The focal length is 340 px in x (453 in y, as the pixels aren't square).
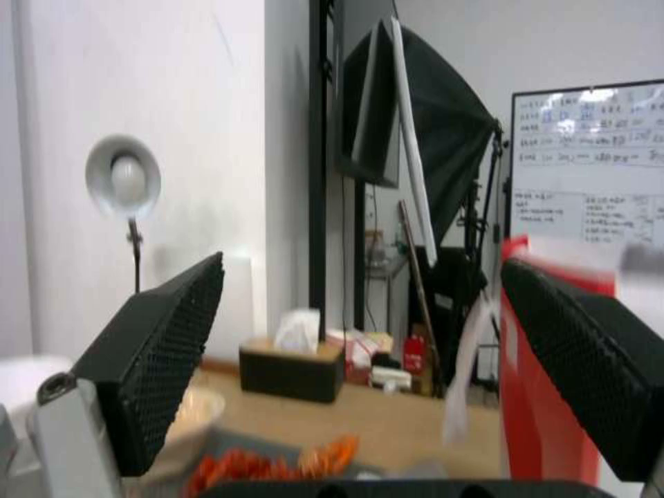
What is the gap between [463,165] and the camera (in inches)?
50.19

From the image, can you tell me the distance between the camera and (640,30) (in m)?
2.08

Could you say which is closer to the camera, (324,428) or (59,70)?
(324,428)

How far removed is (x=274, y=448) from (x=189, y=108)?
703 mm

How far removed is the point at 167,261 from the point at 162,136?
26.9 centimetres

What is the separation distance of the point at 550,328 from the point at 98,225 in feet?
4.13

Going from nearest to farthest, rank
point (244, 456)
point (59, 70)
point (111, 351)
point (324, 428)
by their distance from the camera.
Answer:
point (111, 351)
point (244, 456)
point (324, 428)
point (59, 70)

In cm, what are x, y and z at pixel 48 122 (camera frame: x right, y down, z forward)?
(-93.5, -31.6, 108.1)

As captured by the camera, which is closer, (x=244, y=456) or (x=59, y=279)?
(x=244, y=456)

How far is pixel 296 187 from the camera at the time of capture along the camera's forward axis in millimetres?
1007

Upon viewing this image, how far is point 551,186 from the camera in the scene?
2.16 meters

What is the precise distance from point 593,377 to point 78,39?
1366 millimetres

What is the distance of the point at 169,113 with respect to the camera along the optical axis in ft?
3.06

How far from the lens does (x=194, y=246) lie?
942 mm

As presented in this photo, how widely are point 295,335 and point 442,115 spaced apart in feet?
2.72

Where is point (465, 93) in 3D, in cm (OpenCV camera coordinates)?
(49.6, -44.6, 125.8)

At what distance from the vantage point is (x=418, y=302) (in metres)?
2.81

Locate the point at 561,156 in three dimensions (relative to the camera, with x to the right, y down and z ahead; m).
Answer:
(1.456, -0.456, 2.135)

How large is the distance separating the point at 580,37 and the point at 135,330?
9.489ft

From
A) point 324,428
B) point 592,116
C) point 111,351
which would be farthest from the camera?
point 592,116

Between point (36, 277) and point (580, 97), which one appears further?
point (580, 97)

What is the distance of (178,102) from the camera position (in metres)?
0.92

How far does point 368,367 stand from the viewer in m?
1.23
